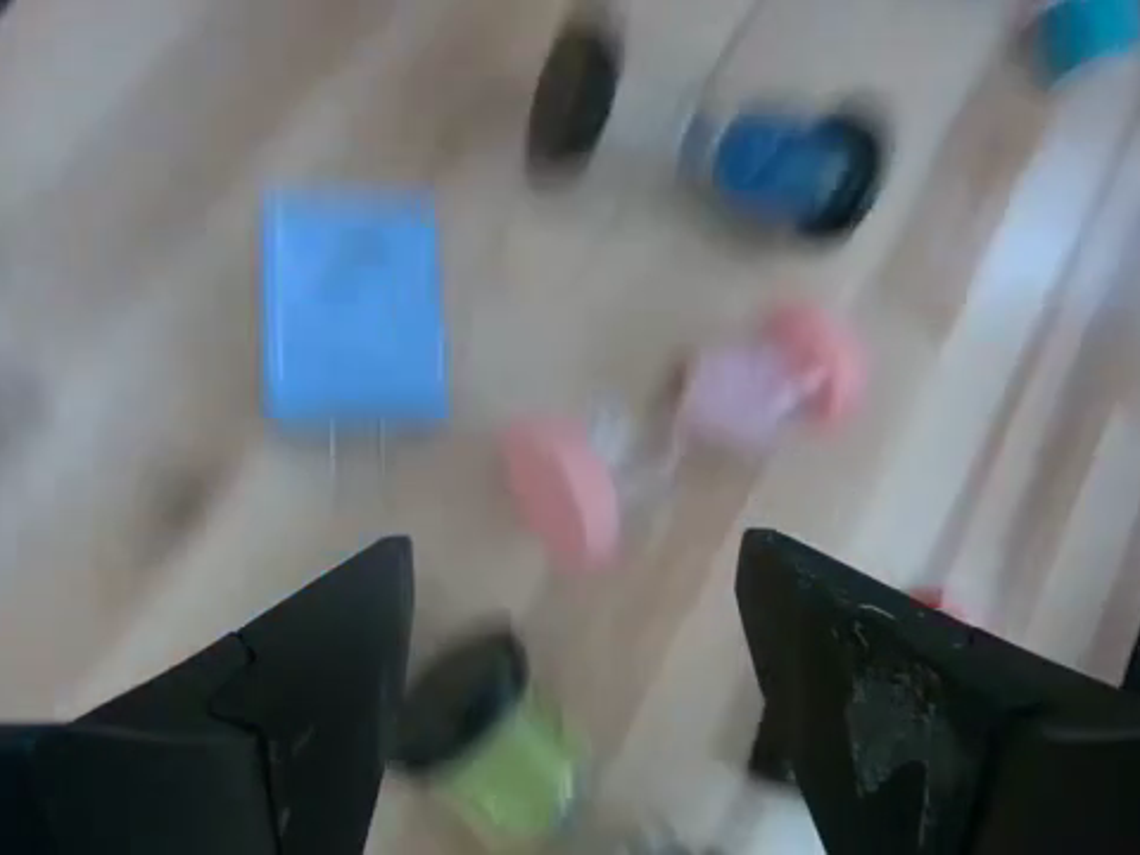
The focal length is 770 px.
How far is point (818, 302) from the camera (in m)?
0.271
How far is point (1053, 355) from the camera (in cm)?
30.8
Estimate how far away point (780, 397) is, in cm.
22.0
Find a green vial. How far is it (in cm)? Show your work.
Pixel: (488, 746)
Opposite edges: (428, 785), (553, 711)
Span in the image = √((553 − 428)² + (785 − 711)²) = 145 px
Actual span ≈ 3.5 cm
Distance from the camera = focal length × actual span / span in the image = 770 × 3.5 / 145 = 18.6 cm
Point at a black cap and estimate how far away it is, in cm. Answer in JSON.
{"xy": [466, 692], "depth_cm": 18.4}
